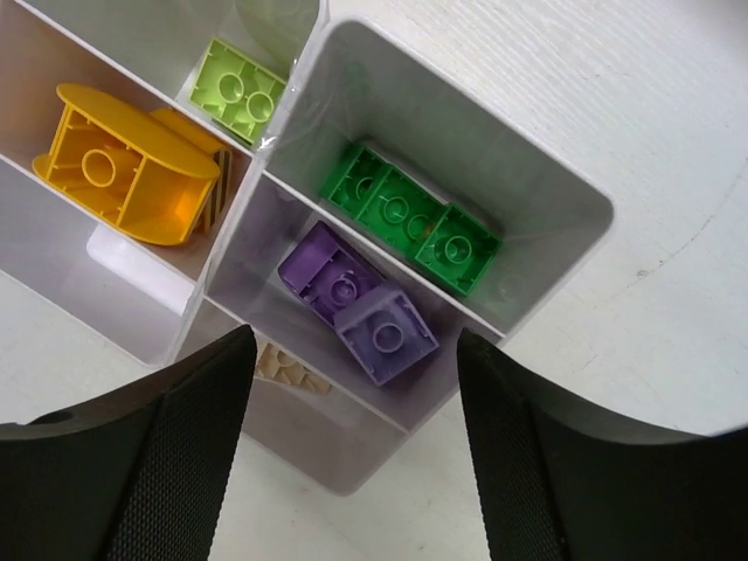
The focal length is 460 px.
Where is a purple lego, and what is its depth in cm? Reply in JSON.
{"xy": [382, 330], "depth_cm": 19.3}
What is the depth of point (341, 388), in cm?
17.0
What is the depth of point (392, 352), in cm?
19.2
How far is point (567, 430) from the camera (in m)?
0.070
